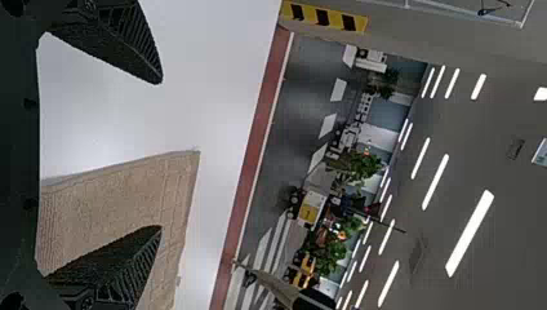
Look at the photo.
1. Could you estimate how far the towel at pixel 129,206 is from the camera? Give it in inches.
approximately 13.6 inches
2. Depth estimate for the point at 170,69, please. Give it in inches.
approximately 13.4 inches
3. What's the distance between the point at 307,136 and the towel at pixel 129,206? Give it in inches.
approximately 209.1 inches
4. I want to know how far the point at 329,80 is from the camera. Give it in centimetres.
approximately 571.6 centimetres
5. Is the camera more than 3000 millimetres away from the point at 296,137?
yes
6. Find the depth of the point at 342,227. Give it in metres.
approximately 11.036 metres
